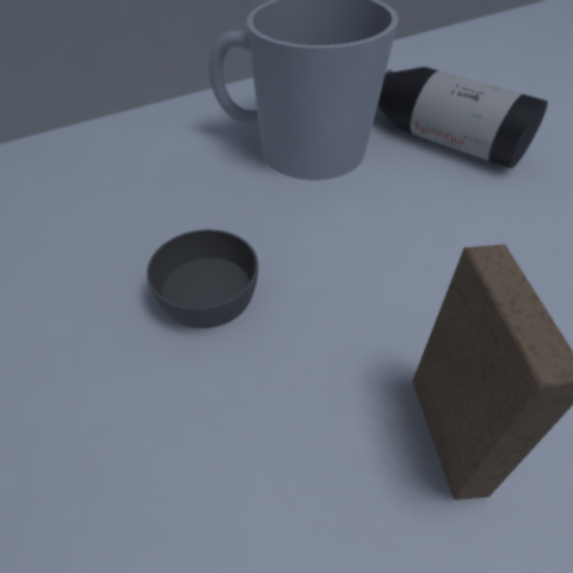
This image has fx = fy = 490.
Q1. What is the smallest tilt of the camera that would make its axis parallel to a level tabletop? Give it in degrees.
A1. 48 degrees.

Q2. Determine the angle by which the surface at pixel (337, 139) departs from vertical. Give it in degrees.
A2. 5 degrees.

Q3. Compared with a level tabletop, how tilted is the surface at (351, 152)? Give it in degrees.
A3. 85 degrees.

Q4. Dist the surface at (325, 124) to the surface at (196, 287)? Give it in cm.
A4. 14 cm.

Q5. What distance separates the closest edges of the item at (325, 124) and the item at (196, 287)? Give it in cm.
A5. 9 cm.

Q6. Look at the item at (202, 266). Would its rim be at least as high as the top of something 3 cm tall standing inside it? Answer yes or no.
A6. No.

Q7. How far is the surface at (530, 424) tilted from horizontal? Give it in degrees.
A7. 90 degrees.

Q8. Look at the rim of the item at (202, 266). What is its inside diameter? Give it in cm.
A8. 6 cm.

